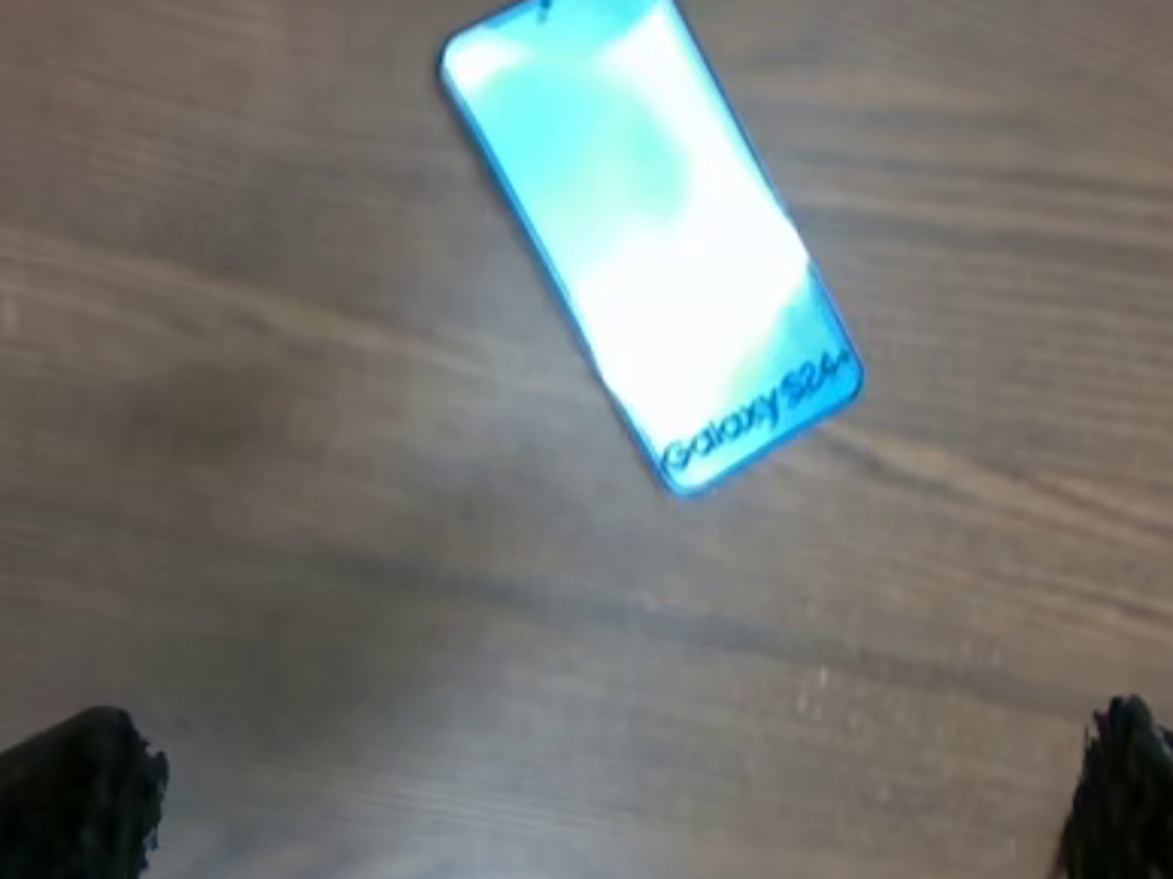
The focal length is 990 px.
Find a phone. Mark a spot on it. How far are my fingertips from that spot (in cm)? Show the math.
Where the fingertips would meet: pixel (620, 765), depth ≈ 9.5 cm
Phone: pixel (577, 77), depth ≈ 29.7 cm
Forward = object depth − fingertip depth = 29.7 − 9.5 = 20.2 cm
Right of the fingertips ≈ -1.5 cm
Down from the fingertips ≈ -13.6 cm
Distance = √(forward² + right² + down²) = √(20.2² + (-1.5)² + (-13.6)²) = 24.4 cm
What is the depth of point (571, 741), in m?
0.315
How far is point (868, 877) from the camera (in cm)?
33.7
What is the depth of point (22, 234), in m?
0.277
